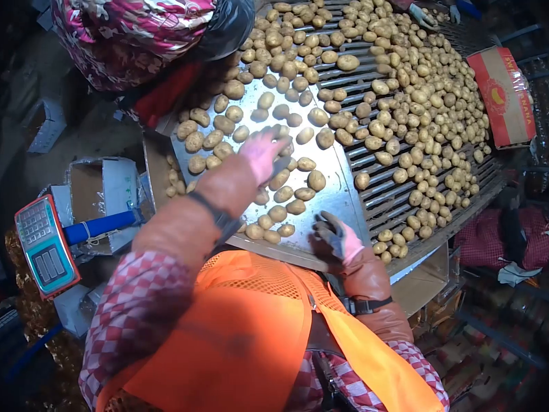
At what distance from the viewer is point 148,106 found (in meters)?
0.40

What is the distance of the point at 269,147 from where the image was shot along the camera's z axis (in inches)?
17.69

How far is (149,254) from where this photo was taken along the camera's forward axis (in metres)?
0.24

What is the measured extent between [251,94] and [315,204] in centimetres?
34.6

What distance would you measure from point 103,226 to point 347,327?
30.53 inches

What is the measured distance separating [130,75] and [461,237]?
4.716ft

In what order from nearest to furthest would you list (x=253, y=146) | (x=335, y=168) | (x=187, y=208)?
(x=187, y=208) < (x=253, y=146) < (x=335, y=168)

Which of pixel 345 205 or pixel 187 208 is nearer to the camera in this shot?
pixel 187 208

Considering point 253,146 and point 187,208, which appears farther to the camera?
point 253,146

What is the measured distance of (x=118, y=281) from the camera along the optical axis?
0.632ft

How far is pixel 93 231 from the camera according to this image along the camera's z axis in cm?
49.9

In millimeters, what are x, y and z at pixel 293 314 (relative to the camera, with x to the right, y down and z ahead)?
(22, 125, 220)

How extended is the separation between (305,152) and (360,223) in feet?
0.84

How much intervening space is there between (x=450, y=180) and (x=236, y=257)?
74.9 centimetres

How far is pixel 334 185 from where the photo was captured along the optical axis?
56.2cm

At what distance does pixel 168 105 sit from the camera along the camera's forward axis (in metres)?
0.41

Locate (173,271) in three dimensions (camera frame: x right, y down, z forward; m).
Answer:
(-0.134, 0.088, 0.249)

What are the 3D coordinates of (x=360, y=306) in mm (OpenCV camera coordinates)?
(180, 212, 381)

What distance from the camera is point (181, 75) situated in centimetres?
37.7

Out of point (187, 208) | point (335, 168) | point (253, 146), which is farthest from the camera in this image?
point (335, 168)

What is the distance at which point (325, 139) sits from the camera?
19.92 inches

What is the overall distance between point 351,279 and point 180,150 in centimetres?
52.6
